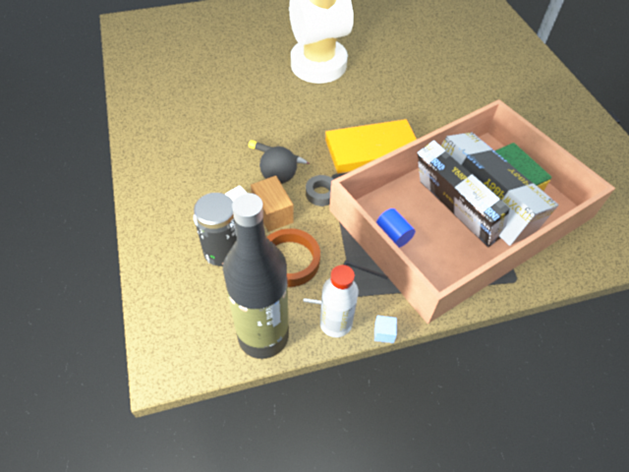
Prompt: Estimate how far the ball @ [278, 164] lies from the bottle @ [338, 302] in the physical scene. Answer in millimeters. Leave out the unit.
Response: 305

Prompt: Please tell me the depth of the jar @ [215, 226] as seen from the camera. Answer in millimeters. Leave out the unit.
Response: 748

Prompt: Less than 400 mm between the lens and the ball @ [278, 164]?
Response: No

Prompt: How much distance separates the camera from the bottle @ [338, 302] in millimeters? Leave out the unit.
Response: 690

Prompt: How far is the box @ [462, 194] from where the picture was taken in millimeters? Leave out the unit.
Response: 816

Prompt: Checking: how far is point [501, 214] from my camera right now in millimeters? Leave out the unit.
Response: 787

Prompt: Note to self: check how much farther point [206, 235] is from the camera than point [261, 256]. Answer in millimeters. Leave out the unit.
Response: 191

